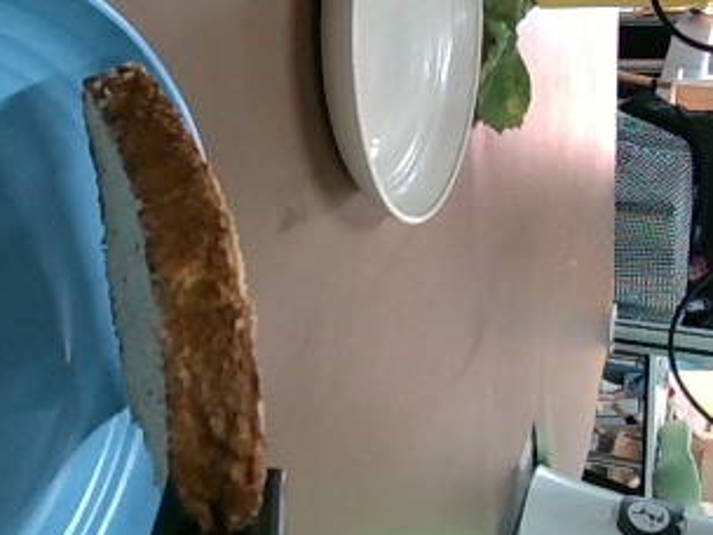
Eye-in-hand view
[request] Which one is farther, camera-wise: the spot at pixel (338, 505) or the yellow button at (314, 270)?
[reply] not in this picture
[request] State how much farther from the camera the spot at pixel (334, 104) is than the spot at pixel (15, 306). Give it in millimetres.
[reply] about 172 millimeters
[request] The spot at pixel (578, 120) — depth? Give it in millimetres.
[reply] about 1083 millimeters
